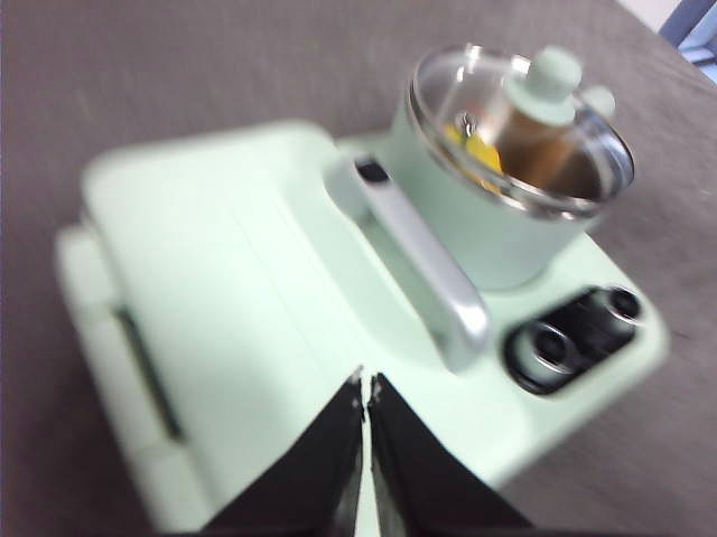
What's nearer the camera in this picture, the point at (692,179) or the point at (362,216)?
point at (362,216)

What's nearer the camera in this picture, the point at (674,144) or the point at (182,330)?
point at (182,330)

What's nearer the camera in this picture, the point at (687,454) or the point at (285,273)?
point at (285,273)

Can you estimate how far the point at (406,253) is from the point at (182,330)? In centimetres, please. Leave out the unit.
12

